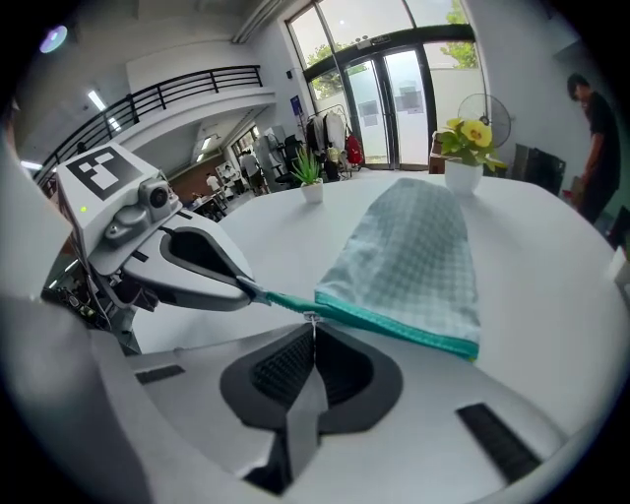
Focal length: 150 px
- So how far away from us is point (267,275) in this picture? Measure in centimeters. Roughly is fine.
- Depth: 20 centimeters.
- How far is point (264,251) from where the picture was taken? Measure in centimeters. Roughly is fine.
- The depth is 25 centimeters.
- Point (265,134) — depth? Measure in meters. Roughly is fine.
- About 3.32 meters from the camera.
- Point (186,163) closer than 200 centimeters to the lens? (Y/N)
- N
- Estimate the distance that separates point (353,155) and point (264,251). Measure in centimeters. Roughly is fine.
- roughly 324 centimeters
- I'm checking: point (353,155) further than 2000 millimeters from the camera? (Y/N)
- Y
